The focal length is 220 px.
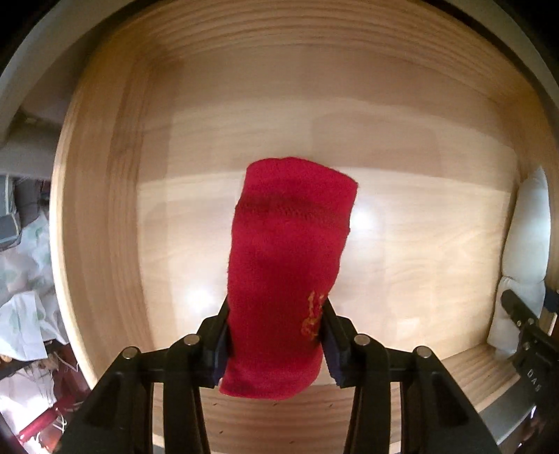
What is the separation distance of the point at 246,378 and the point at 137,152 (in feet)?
0.542

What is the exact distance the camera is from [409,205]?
13.5cm

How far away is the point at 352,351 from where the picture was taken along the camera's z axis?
7.2cm

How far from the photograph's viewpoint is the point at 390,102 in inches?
5.05

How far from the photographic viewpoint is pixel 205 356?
70mm

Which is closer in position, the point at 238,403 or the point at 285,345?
the point at 285,345

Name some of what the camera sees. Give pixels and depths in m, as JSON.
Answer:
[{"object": "open wooden drawer", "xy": [105, 217], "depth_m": 0.102}, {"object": "folded red underwear", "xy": [290, 269], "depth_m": 0.090}]

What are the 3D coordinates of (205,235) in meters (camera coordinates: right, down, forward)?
(-0.049, -0.003, 0.144)

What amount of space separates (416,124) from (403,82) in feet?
0.145

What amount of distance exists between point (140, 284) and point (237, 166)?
0.113 meters

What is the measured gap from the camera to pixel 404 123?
0.424 ft

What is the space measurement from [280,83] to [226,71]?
0.157 feet

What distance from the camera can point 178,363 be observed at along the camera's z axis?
0.060m

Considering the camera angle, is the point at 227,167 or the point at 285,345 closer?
the point at 285,345

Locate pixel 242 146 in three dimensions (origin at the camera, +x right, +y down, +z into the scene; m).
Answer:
(-0.023, -0.065, 0.138)

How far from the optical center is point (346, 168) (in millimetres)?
135

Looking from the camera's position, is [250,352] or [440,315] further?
[440,315]

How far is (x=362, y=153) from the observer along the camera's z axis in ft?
0.439
